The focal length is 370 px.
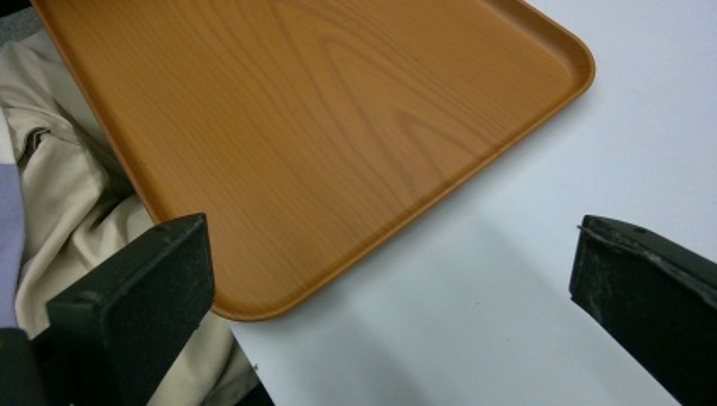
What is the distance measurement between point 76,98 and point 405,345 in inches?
11.43

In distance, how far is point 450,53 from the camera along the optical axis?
240 millimetres

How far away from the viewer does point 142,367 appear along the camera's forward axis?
0.06m

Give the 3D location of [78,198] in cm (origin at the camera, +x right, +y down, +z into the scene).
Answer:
(-18.1, -0.2, 23.6)

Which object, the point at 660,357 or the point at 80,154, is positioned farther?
the point at 80,154

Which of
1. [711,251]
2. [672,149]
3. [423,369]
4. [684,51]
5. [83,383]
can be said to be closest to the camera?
[83,383]

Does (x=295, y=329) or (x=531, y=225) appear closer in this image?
(x=295, y=329)

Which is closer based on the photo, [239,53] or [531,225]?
[531,225]

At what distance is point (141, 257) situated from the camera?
6.8 centimetres

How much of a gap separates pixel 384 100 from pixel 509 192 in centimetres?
9.0

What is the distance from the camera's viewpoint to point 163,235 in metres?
0.08

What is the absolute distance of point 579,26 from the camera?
255mm

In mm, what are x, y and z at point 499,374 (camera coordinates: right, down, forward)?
(61, 74, 156)

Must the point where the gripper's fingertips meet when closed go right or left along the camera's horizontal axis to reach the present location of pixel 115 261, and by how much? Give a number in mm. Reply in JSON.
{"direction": "left", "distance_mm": 53}

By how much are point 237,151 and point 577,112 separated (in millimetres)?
202

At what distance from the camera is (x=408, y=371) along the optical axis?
0.517ft

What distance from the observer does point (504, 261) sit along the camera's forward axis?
0.18 metres

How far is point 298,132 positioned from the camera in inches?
8.38

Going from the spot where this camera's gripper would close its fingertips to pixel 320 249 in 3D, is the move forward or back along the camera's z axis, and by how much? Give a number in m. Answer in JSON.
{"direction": "forward", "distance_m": 0.068}

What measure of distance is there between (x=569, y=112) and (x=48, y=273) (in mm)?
325

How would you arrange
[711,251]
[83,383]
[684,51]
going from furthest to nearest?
1. [684,51]
2. [711,251]
3. [83,383]

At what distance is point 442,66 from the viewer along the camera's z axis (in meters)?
0.23

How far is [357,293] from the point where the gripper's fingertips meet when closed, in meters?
0.07

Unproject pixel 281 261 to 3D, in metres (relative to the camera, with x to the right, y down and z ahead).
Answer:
(-0.037, 0.029, 0.178)

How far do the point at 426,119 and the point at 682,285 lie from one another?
0.17 m

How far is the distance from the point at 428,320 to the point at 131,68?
0.24 meters

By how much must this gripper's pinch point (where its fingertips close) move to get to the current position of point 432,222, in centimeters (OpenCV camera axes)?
(2.9, 0.4, 7.7)
